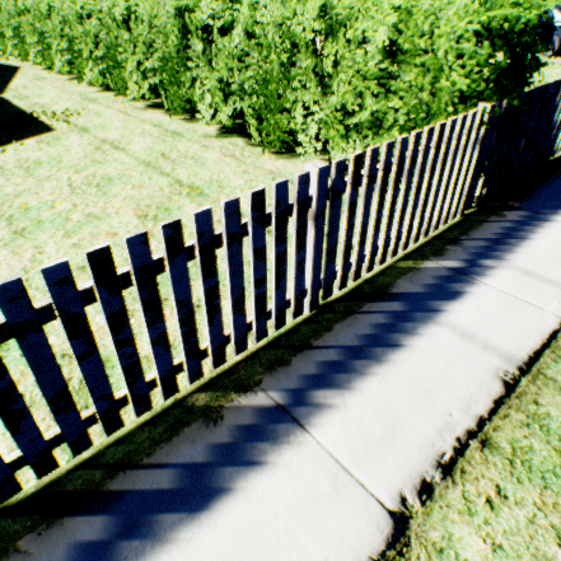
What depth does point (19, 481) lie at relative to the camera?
2172 millimetres

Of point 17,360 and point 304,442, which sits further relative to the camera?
point 17,360

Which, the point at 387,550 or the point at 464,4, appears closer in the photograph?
the point at 387,550

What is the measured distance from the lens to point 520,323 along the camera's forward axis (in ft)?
10.7

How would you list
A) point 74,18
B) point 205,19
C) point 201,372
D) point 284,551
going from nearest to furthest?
point 284,551 → point 201,372 → point 205,19 → point 74,18

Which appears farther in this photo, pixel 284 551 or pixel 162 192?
pixel 162 192

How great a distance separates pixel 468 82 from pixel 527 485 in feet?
11.7

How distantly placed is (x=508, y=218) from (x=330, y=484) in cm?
383

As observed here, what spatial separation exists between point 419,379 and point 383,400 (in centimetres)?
32

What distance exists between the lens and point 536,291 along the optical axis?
3.60m

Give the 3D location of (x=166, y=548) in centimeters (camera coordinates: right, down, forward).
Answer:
(-55, 127, 197)

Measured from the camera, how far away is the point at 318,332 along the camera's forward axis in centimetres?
315

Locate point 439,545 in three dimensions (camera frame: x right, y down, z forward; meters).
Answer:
(0.75, 1.25, 2.00)

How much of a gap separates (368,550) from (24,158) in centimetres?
730

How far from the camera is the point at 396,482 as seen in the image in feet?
7.36

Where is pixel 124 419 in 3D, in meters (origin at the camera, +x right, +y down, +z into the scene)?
(-1.02, 0.89, 2.64)

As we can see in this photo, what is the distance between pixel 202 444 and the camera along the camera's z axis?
2.40 metres

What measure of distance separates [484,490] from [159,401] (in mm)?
1977

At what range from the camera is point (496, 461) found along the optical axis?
2.35 metres

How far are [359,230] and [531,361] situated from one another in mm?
1549

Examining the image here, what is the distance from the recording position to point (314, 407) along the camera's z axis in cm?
262

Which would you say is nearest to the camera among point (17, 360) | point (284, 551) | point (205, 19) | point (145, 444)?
point (284, 551)

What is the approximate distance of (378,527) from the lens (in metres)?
2.07
